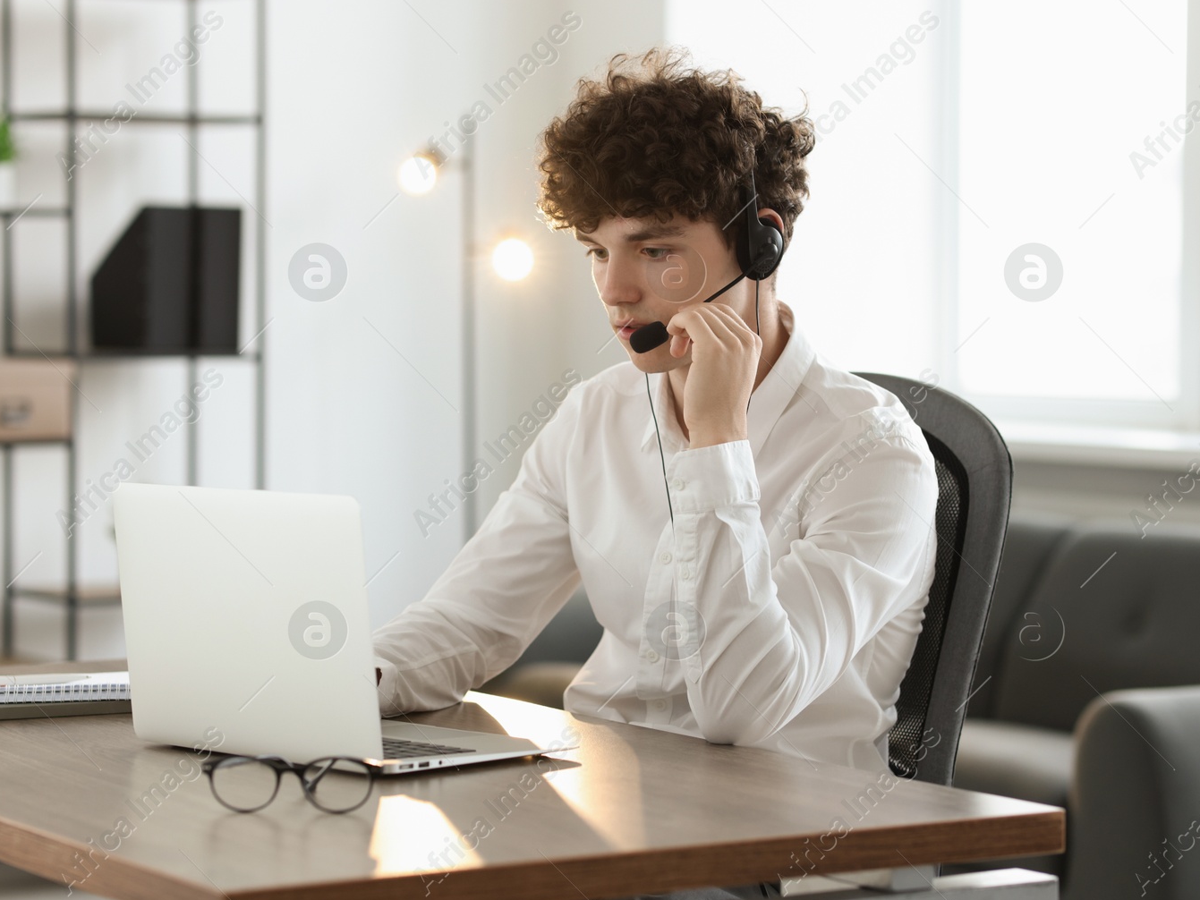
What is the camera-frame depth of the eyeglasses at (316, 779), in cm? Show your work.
Opposite edges: (202, 770), (378, 771)
Physical span parallel to the image plane ≈ 15.9 cm
Span in the image = sqrt((378 - 202)^2 + (771 - 770)^2) = 176 px
Focal length ≈ 4100 px
Depth = focal length * physical span / span in the image = 4100 * 15.9 / 176 = 370.4 cm
